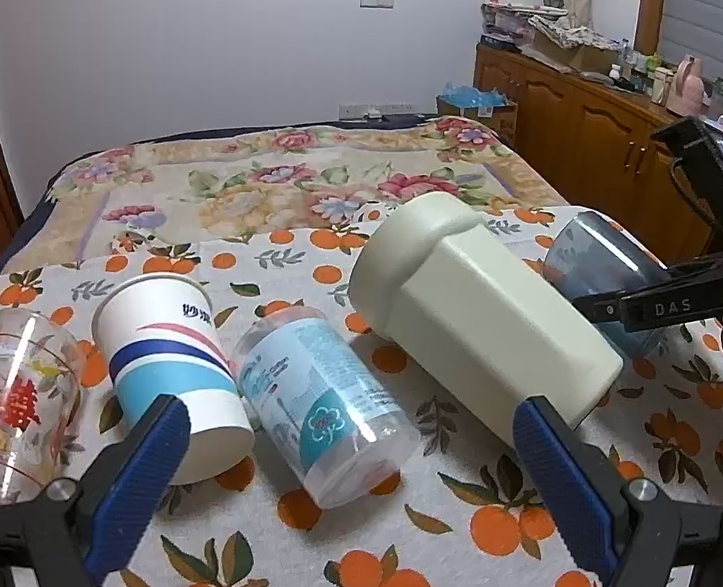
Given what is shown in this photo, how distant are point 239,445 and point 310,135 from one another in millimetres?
1234

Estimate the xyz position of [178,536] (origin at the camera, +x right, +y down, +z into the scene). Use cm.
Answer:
(-8.4, 11.3, 15.9)

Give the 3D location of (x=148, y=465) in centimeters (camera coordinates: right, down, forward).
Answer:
(-5.0, 4.1, 8.5)

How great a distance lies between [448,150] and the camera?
1.220 m

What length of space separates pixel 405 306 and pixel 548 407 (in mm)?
111

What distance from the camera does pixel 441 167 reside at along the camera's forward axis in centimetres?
114.0

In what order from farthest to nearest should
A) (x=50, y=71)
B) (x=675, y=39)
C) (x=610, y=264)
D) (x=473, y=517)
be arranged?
(x=50, y=71) > (x=675, y=39) > (x=610, y=264) > (x=473, y=517)

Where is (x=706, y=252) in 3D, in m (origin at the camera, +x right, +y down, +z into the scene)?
(1.125, -0.124, 1.040)

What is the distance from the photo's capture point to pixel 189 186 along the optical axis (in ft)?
3.200

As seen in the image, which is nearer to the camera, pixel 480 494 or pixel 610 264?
pixel 480 494

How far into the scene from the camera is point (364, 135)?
4.204 feet

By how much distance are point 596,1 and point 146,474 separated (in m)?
2.440

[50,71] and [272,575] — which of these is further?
[50,71]

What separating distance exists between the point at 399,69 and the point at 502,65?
541 mm

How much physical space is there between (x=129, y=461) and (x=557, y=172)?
190.6 cm

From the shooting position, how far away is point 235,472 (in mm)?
190

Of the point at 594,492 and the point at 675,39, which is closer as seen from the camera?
the point at 594,492

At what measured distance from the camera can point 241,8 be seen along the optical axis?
5.178ft

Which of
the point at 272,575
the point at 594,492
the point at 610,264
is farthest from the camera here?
the point at 610,264

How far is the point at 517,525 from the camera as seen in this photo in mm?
175

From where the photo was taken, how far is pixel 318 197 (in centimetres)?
95.2

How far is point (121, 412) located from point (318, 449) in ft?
0.425

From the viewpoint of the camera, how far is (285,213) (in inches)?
34.98
